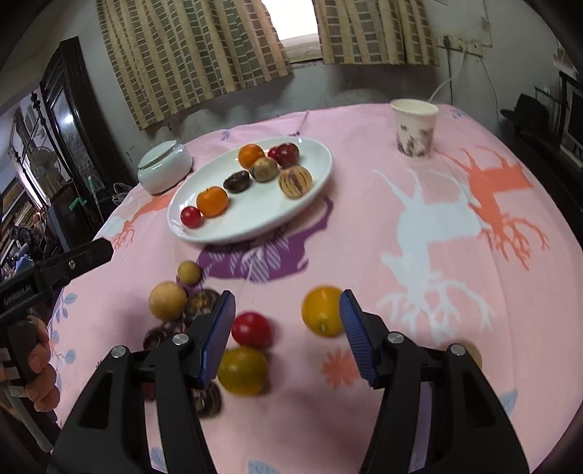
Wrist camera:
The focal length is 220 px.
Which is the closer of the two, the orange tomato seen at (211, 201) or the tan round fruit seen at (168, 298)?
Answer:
That's the tan round fruit.
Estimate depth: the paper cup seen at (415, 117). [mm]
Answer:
228 millimetres.
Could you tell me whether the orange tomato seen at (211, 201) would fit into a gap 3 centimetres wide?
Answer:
Nope
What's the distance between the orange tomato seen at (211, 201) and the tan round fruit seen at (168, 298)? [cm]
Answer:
approx 14.4 centimetres
